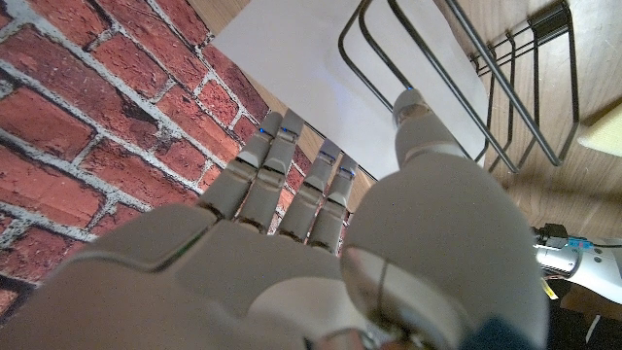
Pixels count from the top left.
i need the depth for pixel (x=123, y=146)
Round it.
about 36 centimeters
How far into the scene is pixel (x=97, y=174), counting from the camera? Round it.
about 33 centimeters
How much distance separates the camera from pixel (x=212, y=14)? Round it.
about 41 centimeters
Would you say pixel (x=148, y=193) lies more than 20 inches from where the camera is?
nope
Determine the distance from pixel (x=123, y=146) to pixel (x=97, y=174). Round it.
about 5 centimeters
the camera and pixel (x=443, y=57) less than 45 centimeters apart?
yep
